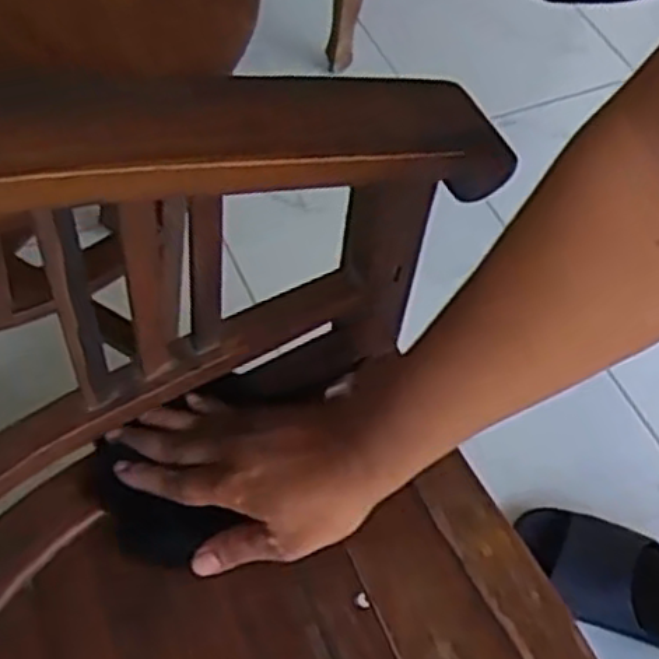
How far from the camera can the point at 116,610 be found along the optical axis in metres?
0.58

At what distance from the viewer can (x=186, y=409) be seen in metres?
0.62

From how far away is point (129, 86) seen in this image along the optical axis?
41.8 cm

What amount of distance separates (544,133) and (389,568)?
1.02 meters

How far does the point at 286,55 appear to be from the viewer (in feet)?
4.99

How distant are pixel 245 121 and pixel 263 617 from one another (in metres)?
0.32

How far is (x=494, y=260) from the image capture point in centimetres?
46.1

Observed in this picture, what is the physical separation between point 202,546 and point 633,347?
290mm

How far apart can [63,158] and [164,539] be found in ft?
0.97

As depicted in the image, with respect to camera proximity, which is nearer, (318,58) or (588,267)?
(588,267)

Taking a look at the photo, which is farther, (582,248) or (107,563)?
(107,563)

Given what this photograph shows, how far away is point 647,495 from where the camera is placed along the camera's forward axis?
1.13 m

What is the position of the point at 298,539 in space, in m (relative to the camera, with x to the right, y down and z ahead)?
(-0.019, 0.124, 0.541)

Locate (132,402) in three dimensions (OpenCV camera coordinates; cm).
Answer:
(-11.7, 4.3, 53.2)

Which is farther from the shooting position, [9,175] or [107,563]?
[107,563]

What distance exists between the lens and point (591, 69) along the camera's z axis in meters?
1.58

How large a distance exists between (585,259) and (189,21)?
0.34 meters

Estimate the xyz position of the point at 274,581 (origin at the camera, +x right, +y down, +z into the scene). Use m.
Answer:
(-0.036, 0.162, 0.589)

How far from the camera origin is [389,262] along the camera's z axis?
0.59m

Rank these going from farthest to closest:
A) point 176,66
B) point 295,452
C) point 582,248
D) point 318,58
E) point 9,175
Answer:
1. point 318,58
2. point 176,66
3. point 295,452
4. point 582,248
5. point 9,175

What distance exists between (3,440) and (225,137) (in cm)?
22.5

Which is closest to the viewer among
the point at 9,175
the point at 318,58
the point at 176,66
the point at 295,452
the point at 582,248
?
the point at 9,175

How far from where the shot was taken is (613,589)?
3.262 feet
